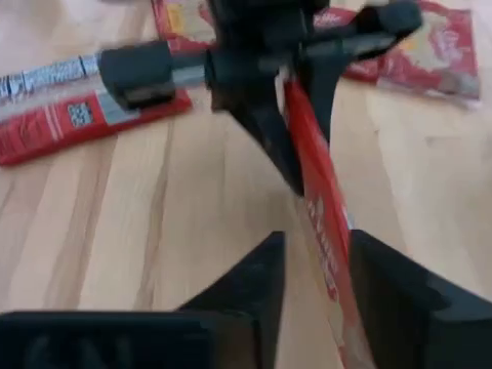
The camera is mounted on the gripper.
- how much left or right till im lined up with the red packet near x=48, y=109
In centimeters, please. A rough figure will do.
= left 20
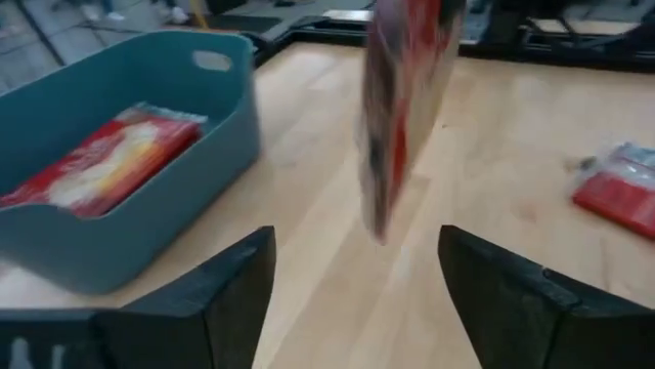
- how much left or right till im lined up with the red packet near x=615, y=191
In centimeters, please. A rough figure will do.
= right 23
